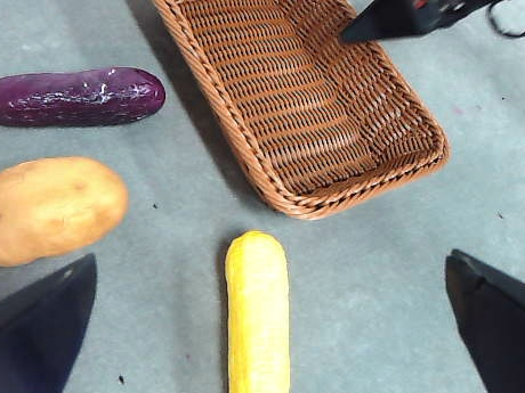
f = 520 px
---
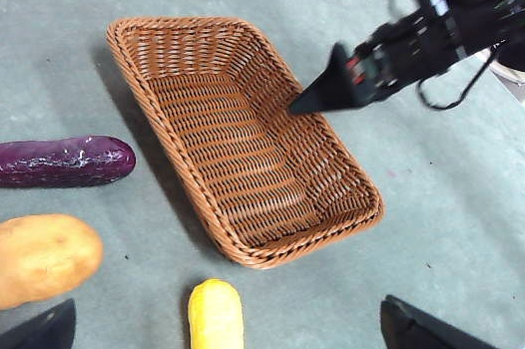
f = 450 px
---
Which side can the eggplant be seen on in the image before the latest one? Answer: Left
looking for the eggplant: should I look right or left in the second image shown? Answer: Left
